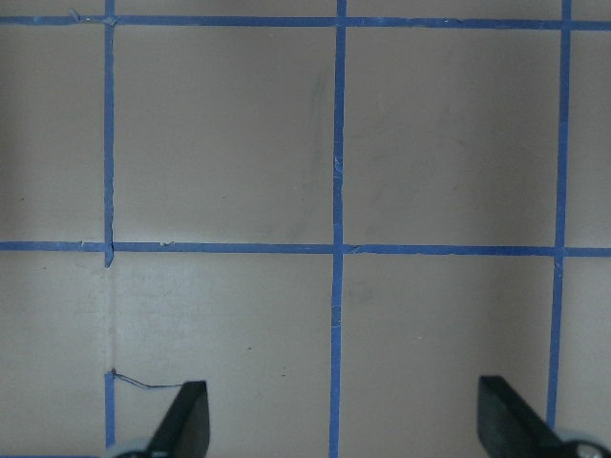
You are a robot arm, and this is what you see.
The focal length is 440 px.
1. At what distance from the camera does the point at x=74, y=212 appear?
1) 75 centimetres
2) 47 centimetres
2
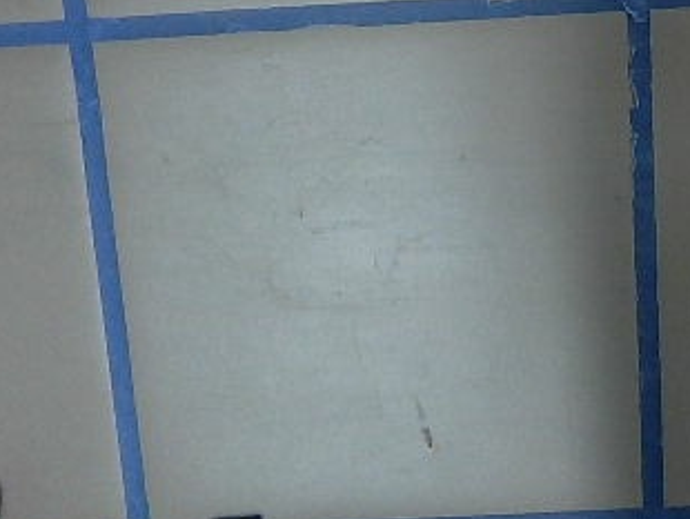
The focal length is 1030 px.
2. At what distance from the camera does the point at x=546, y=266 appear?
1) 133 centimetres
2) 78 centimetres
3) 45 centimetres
3
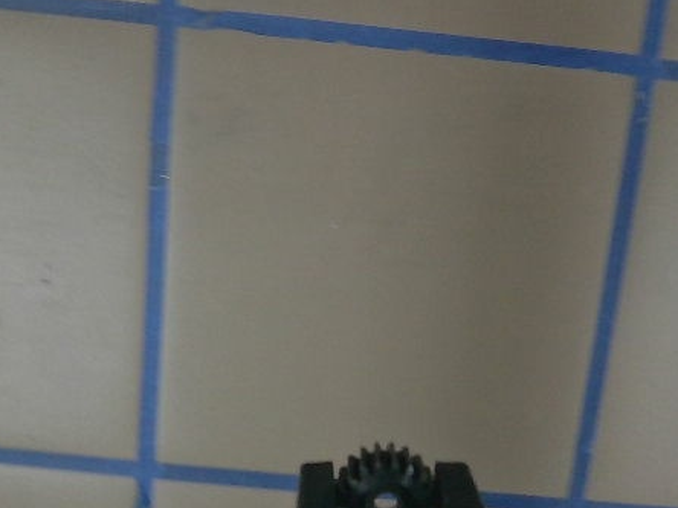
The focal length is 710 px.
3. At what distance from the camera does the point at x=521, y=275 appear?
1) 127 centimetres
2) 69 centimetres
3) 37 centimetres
3
